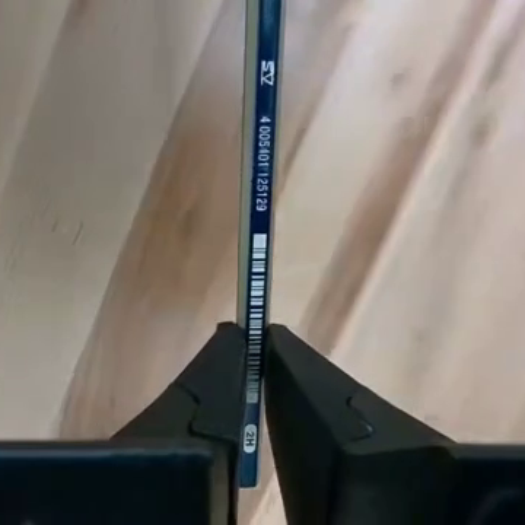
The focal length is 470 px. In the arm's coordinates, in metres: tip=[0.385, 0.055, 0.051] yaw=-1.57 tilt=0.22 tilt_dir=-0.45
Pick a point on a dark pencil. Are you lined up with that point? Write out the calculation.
Dark pencil: pixel (258, 175)
Spot straight below the gripper: (229, 292)
Offset right in the image: about -0.002 m
Offset up in the image: about 0.039 m
Image right, in the arm's axes = (cos(yaw), sin(yaw)) = (cos(-1.57), sin(-1.57)) = (0.001, -1.000)
Image up, in the arm's axes = (-sin(yaw), cos(yaw)) = (1.000, 0.001)
Move = offset right * image right + offset up * image up = -0.002 * (0.001, -1.000) + 0.039 * (1.000, 0.001) = (0.039, 0.002) m
Goal = tip + move = (0.385, 0.055) + (0.039, 0.002) = (0.424, 0.057) m
Length of the move = sqrt(0.039^2 + 0.002^2) = 0.039 m
Lined up (within 0.02 m)? 0.039 >= 0.02, so no
